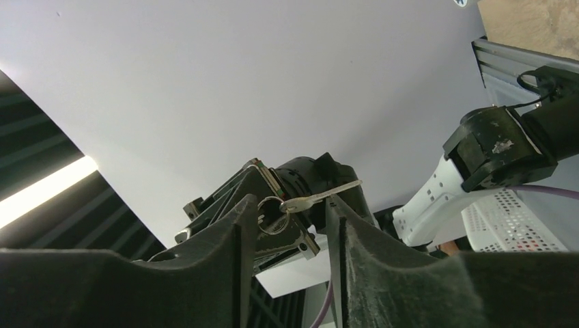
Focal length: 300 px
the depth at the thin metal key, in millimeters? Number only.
197
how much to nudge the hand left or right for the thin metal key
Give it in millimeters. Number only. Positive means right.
4
